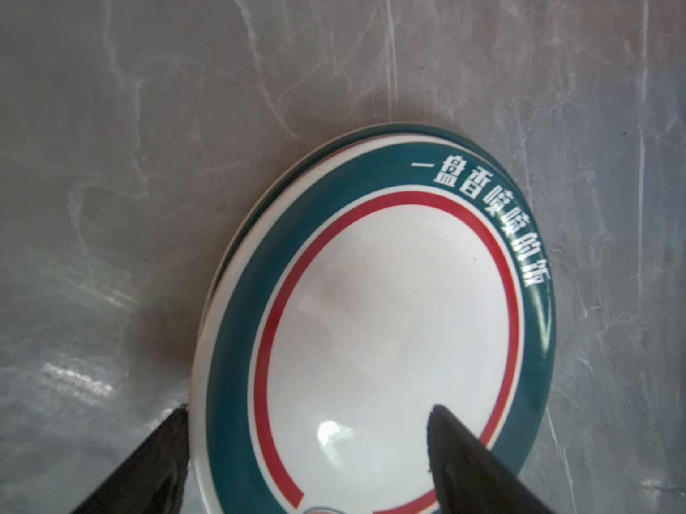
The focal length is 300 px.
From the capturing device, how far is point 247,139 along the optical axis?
11.4cm

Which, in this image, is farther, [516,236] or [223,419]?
[516,236]

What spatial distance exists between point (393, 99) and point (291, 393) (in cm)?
13.0

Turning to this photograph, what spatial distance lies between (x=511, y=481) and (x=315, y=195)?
8.8 centimetres

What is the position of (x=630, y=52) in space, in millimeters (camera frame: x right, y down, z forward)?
(190, -128, 222)

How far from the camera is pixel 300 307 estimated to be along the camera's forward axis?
120mm

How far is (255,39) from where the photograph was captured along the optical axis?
112mm

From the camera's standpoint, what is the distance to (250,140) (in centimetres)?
11.5

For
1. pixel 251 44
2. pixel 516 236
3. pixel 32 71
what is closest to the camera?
pixel 32 71

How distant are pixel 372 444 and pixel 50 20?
0.629 feet

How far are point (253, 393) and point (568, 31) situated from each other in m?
0.25

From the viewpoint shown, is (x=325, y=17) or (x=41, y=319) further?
(x=325, y=17)

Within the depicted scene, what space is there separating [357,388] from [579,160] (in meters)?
0.20

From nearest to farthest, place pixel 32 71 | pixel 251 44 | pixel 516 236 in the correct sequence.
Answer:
pixel 32 71 → pixel 251 44 → pixel 516 236

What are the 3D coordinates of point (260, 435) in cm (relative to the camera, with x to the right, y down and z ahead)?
(-3.1, 6.2, 11.0)

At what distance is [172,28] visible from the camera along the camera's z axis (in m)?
0.10

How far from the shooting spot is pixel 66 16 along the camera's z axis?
0.281 ft

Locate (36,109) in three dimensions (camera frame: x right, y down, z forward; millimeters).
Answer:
(-97, -44, 84)

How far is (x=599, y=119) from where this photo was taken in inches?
8.43

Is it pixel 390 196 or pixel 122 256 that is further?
pixel 390 196

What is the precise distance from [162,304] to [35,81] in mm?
77

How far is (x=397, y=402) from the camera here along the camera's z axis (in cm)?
14.8

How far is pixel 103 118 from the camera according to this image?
93 mm
